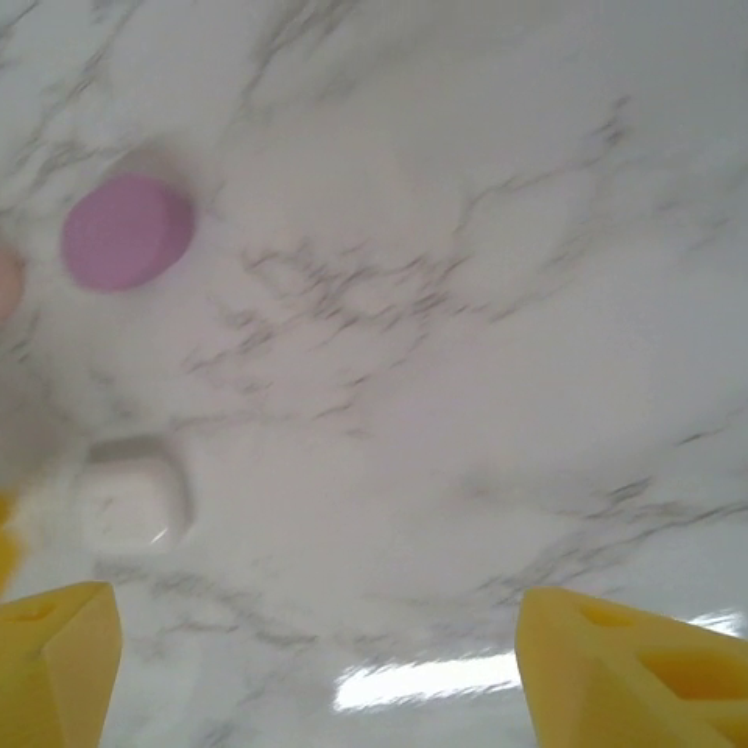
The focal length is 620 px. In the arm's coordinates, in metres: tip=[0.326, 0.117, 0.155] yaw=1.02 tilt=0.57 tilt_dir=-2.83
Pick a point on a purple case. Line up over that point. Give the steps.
Purple case: at (128, 231)
Spot straight below the gripper: (492, 442)
Offset right in the picture: about -0.141 m
Offset up in the picture: about 0.081 m
Picture right, in the arm's axes = (cos(yaw), sin(yaw)) = (cos(1.02), sin(1.02)) = (0.523, 0.852)
Picture up, in the arm's axes = (-sin(yaw), cos(yaw)) = (-0.852, 0.523)
Move = offset right * picture right + offset up * picture up = -0.141 * (0.523, 0.852) + 0.081 * (-0.852, 0.523) = (-0.143, -0.078) m
Goal = tip + move = (0.326, 0.117) + (-0.143, -0.078) = (0.183, 0.039) m
Distance to move = sqrt((-0.143)^2 + (-0.078)^2) = 0.163 m
Lined up already (within 0.02 m)? 0.163 >= 0.02, so no
